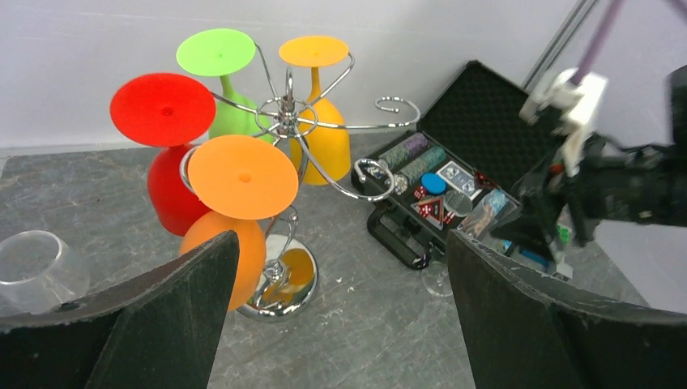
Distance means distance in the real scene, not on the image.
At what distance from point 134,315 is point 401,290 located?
55.5 cm

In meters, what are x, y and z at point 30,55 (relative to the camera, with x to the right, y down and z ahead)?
(-0.484, -0.213, 0.528)

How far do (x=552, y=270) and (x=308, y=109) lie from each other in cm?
58.9

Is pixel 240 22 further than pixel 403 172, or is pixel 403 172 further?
pixel 403 172

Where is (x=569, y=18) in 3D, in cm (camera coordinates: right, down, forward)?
(50.8, -40.8, 79.6)

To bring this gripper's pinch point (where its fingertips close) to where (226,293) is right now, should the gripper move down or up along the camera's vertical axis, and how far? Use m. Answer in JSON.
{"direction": "down", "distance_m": 0.019}

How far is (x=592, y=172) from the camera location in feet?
0.949

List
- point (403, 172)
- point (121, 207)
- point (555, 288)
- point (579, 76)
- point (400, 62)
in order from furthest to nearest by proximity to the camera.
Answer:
1. point (400, 62)
2. point (403, 172)
3. point (121, 207)
4. point (579, 76)
5. point (555, 288)

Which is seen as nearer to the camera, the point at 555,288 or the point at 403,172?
the point at 555,288

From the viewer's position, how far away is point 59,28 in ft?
1.682

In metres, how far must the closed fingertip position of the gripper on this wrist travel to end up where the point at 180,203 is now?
0.251

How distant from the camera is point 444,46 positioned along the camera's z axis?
2.489 ft

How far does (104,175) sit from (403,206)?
0.539 meters

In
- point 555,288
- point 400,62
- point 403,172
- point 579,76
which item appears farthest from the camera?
point 400,62

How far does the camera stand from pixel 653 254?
28.04 inches

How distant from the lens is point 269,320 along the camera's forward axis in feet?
1.685

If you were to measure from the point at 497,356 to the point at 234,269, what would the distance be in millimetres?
100

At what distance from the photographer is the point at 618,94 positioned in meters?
0.744

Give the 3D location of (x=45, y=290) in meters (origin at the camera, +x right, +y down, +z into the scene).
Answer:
(-0.306, 0.095, 0.349)

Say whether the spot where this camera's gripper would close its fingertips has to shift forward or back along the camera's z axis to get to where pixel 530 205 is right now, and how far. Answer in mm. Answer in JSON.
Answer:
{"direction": "forward", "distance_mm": 152}

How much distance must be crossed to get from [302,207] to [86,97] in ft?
1.379

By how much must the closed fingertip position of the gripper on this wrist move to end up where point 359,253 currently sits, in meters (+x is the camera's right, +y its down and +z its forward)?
(0.020, 0.084, 0.476)

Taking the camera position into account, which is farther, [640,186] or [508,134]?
[508,134]

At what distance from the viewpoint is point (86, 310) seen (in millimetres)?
71

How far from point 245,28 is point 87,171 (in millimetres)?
376

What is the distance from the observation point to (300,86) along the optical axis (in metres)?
0.724

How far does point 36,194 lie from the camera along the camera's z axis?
1.852 feet
